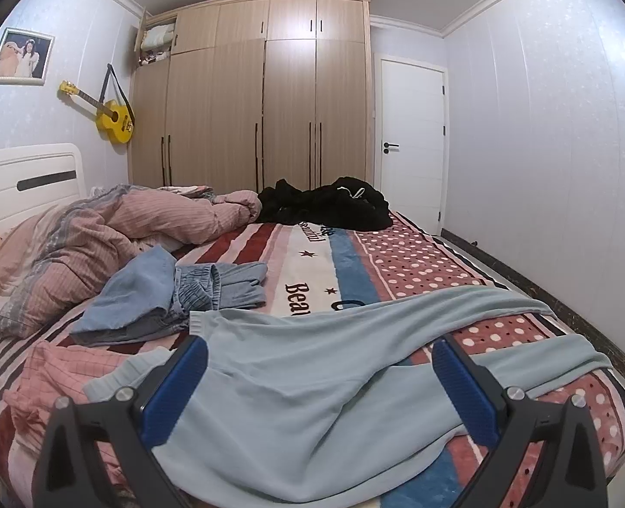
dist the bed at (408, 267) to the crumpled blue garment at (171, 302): 55.7 cm
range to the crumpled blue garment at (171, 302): 41.7 cm
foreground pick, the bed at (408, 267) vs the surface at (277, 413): the surface at (277, 413)
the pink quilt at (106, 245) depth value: 55.8 cm
